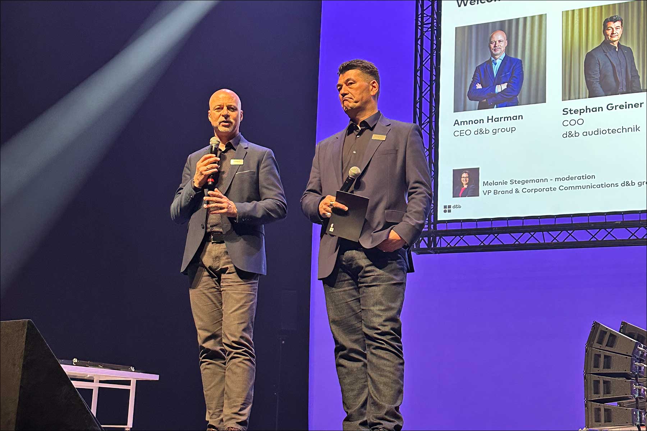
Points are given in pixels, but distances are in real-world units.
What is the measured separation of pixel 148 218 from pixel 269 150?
163 cm

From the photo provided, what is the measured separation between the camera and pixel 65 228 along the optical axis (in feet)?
13.2

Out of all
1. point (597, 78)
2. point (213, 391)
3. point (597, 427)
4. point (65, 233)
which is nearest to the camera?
point (213, 391)

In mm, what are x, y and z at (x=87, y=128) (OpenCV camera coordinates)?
(-1447, -535, 4191)

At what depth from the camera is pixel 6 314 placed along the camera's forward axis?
146 inches

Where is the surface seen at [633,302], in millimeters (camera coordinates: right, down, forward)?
(2086, 586, 4586)

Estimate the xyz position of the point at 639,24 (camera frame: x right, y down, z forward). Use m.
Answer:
(2.19, -1.32, 4.73)

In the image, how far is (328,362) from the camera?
5414 mm

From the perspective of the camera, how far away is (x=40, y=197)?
3.93 meters

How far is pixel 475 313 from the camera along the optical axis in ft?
16.5

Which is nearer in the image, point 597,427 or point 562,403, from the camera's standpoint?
point 597,427

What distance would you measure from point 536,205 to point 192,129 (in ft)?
8.12

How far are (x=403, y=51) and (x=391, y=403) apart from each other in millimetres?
3738

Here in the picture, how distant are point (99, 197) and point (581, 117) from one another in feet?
10.7

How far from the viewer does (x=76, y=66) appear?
13.8 feet

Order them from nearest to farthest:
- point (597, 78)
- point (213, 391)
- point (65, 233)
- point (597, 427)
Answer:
point (213, 391) < point (597, 427) < point (65, 233) < point (597, 78)

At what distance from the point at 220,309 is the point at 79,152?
1.81m

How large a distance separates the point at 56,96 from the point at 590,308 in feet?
12.3

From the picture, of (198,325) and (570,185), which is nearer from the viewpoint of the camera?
(198,325)

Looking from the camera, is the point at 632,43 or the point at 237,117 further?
the point at 632,43

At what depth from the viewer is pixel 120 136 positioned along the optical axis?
4.39m

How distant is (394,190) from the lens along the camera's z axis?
284 centimetres

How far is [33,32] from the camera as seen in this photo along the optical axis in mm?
4070
